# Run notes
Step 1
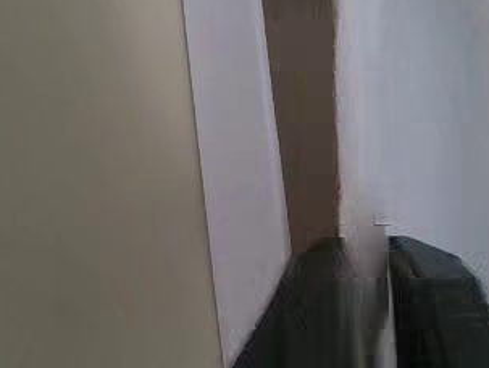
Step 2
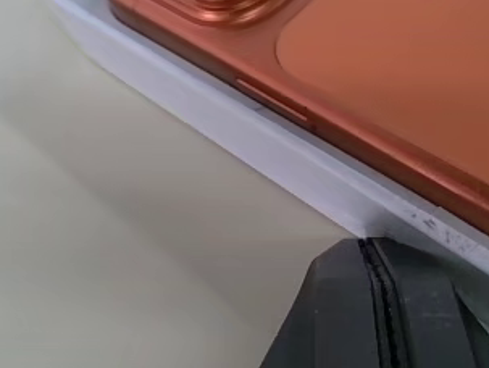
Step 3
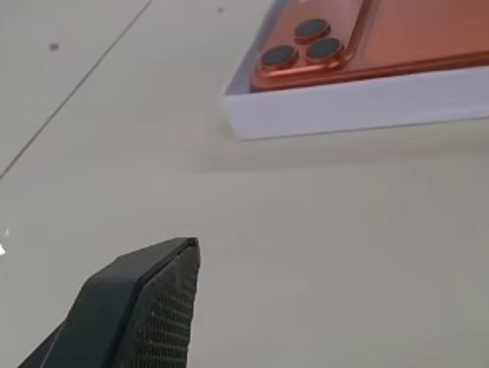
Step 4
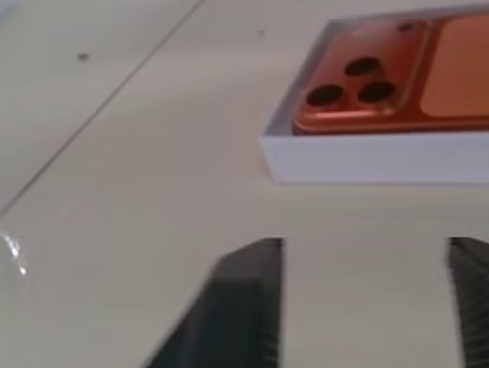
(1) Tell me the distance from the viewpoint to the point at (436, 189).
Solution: 21.0 cm
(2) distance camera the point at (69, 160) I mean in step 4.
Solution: 30.8 cm
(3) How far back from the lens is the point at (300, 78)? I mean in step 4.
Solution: 26.1 cm
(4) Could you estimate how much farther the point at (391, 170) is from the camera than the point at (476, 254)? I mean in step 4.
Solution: 12.6 cm
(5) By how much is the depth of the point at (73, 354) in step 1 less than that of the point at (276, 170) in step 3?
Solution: 13.7 cm
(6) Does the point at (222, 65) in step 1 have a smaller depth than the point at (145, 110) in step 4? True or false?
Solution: true
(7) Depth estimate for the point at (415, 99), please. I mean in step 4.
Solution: 21.6 cm
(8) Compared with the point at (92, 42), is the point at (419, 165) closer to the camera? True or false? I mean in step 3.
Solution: true
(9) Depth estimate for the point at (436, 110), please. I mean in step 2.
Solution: 8.6 cm
